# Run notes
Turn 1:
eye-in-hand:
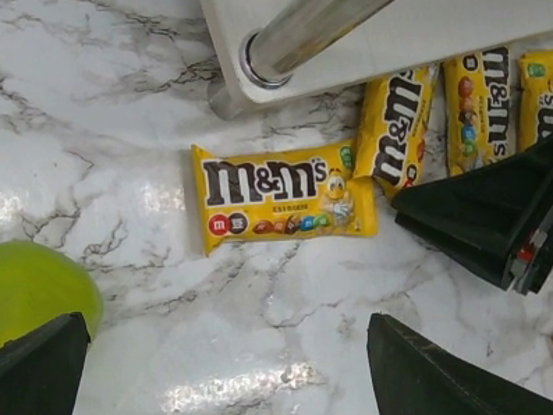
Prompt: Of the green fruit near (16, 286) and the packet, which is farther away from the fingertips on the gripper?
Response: The packet

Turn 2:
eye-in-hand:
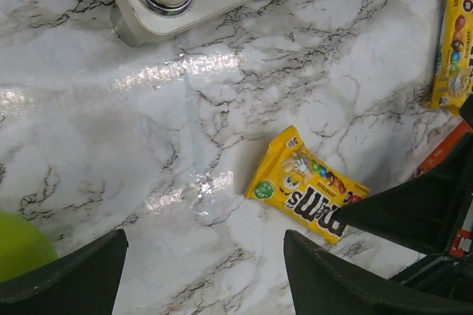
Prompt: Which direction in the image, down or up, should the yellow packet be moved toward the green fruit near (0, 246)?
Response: Down

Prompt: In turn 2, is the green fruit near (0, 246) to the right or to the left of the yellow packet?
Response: Left

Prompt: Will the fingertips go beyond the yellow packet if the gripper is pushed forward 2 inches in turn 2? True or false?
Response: False

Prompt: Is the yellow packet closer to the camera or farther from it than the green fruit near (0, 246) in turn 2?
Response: Farther

